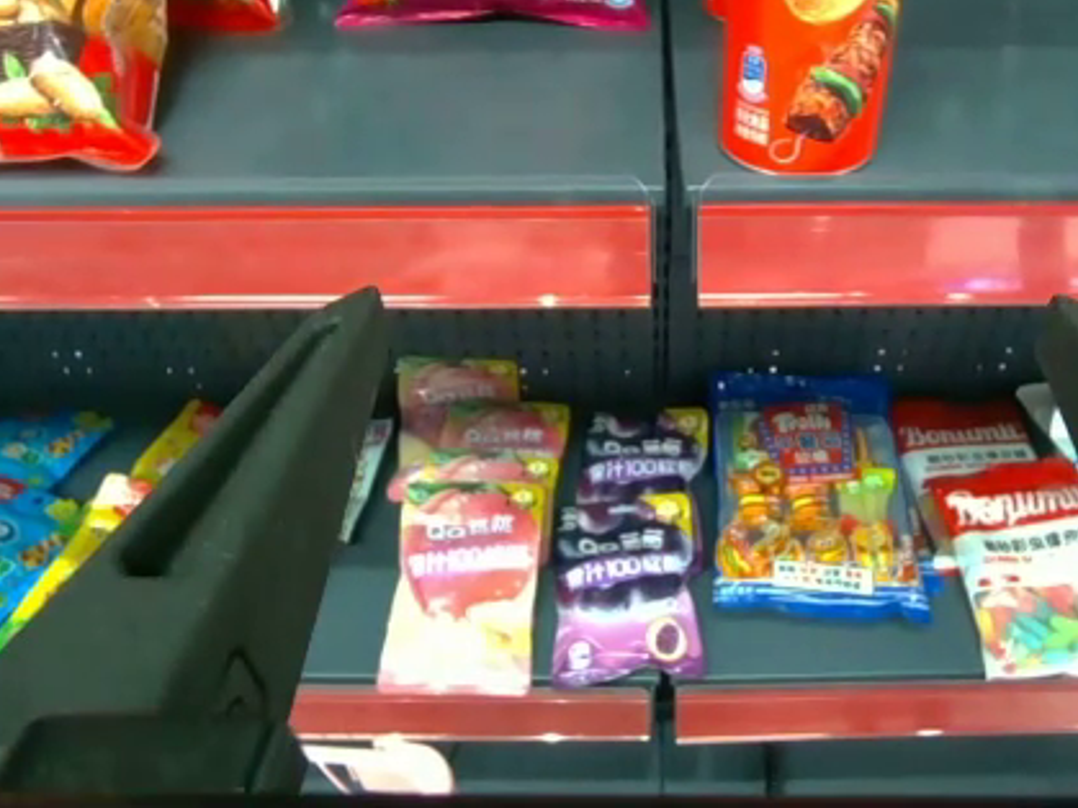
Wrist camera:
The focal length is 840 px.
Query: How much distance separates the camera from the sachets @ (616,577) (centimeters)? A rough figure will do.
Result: 65 centimeters, roughly.
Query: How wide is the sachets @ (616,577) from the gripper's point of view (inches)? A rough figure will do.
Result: Looks like 4 inches.
